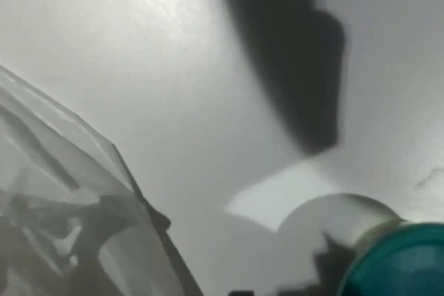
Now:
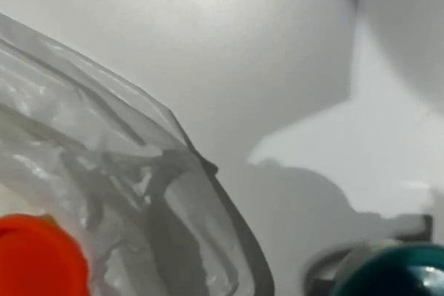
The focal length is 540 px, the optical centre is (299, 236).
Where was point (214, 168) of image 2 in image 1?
[166, 222]
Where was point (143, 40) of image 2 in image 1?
[86, 58]
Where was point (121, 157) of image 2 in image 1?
[40, 203]
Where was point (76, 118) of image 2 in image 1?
out of view
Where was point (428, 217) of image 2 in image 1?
hidden
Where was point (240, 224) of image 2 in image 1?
[193, 295]
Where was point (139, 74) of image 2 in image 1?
[78, 99]
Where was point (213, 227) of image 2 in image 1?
out of view
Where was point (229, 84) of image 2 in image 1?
[193, 121]
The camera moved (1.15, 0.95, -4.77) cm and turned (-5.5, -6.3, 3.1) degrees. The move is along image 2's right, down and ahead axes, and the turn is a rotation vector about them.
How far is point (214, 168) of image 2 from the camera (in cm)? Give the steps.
Same point in image 1: (166, 222)
Lens distortion: small
Without the rotation = (166, 222) rotated by (5.5, 6.3, -3.1) degrees = (225, 176)
Shift in x = 225 - 214 = 11 px
Pixels from centre = 225 - 299 = -74 px
Depth = (focal length * move right - pixels from centre * move ahead) / shift = (540 * 1.15 - (-74) * (-4.77)) / 11 = (621 - 352.98) / 11 = 268.02 / 11 = 24.4 cm
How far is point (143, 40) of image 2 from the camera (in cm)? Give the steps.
Same point in image 1: (86, 58)
Lens distortion: small
Without the rotation = (86, 58) rotated by (5.5, 6.3, -3.1) degrees = (135, 17)
Shift in y = 17 - 40 = -23 px
Pixels from centre = 17 - 236 = -219 px
Depth = (focal length * move down - pixels from centre * move ahead) / shift = (540 * 0.95 - (-219) * (-4.77)) / (-23) = (513 - 1044.63) / (-23) = -531.63 / (-23) = 23.1 cm
